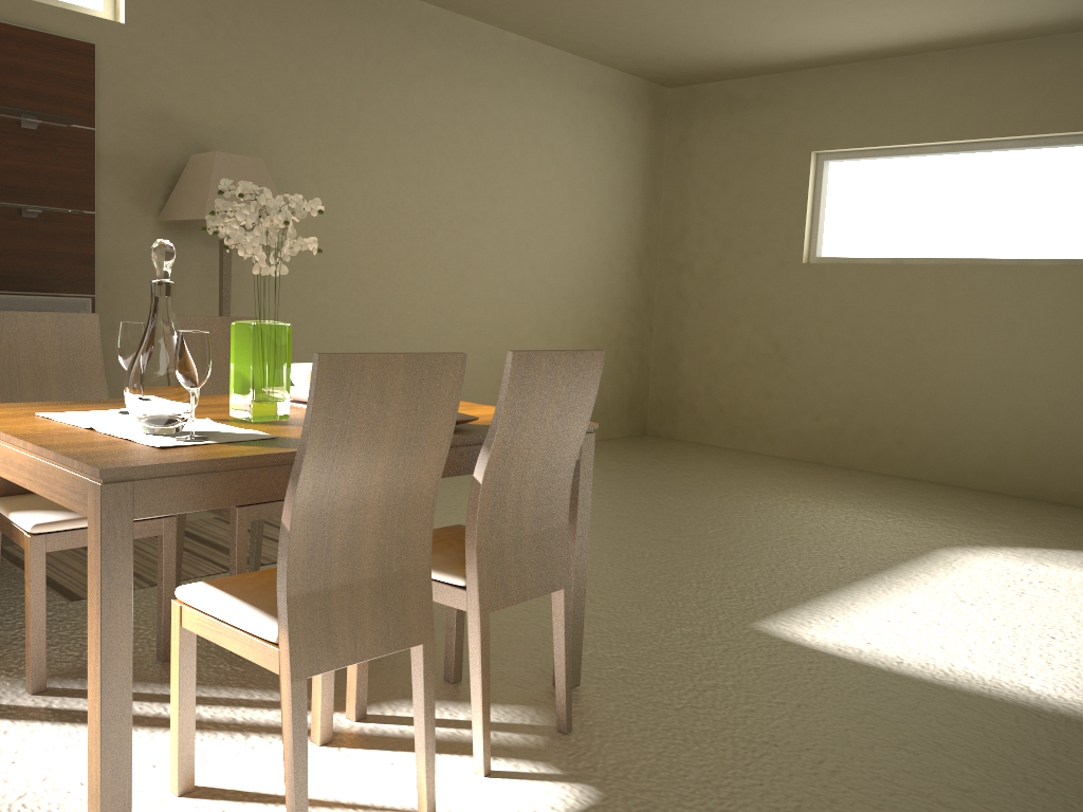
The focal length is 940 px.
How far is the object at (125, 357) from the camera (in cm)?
237.1
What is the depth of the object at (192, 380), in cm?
200.9
